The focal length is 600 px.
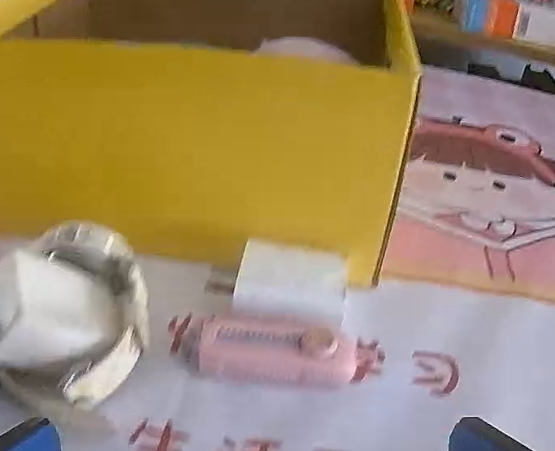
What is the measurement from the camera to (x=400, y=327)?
0.290 meters

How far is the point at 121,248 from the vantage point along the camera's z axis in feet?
0.853

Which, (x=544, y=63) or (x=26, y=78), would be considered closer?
(x=26, y=78)

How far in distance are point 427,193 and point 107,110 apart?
8.53 inches

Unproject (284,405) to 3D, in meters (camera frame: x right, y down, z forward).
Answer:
(0.003, 0.075, 0.246)

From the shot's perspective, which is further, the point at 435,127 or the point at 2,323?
the point at 435,127

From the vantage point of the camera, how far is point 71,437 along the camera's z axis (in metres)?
0.223

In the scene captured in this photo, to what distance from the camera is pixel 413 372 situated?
0.267 m

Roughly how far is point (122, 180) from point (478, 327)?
0.192m

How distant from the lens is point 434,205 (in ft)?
1.245

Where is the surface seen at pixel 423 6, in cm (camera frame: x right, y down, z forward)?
(16.2, -24.3, 62.8)

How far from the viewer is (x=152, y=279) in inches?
11.88

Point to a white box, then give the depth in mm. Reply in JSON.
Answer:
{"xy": [288, 279], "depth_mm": 273}

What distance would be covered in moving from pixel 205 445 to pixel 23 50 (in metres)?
0.190

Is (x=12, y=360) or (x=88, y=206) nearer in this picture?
(x=12, y=360)

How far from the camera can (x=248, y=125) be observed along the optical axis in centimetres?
26.2

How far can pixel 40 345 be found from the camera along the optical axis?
0.221 meters

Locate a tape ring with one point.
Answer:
[133,308]

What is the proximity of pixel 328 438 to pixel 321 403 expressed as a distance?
1.8 cm
